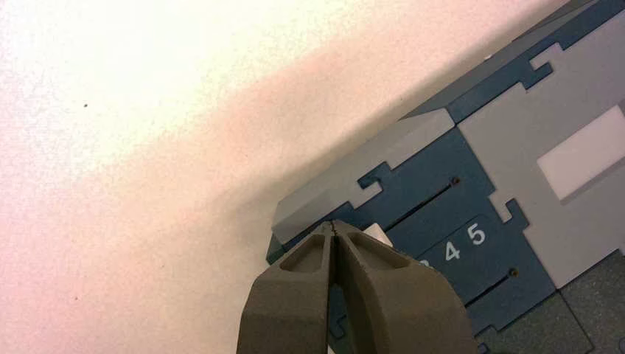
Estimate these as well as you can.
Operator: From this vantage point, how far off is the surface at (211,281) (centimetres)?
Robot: Approximately 23.7cm
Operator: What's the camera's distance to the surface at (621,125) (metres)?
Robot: Approximately 0.156m
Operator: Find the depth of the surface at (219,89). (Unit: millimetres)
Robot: Approximately 227mm
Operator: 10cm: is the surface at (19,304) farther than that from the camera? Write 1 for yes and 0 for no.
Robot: 1
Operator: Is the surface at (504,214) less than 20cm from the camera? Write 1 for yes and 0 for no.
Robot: 1
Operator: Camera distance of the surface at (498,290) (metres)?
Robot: Approximately 0.157m
